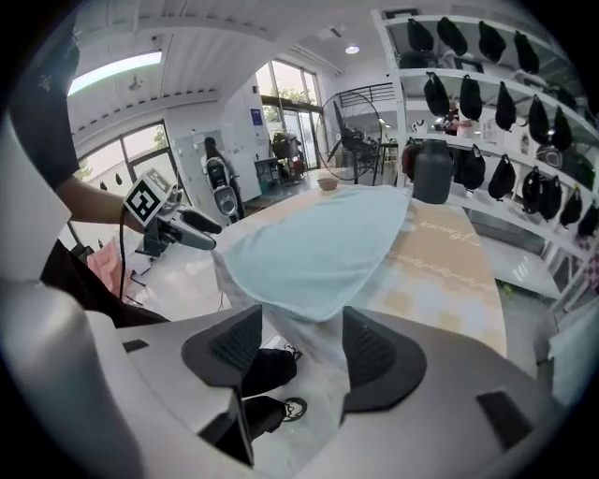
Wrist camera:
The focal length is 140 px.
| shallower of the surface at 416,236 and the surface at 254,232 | The surface at 416,236. |
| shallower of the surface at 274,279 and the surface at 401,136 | The surface at 274,279. |
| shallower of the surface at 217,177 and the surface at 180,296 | The surface at 180,296. |
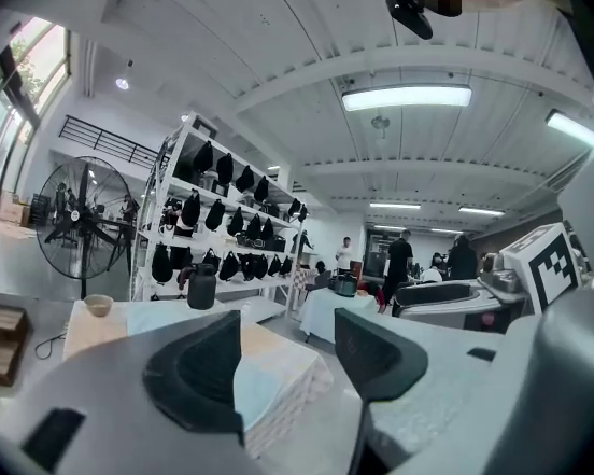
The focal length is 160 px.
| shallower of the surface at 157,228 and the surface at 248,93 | The surface at 157,228. |
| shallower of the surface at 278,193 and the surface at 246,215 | The surface at 246,215. |
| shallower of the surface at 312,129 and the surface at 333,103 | The surface at 333,103. |
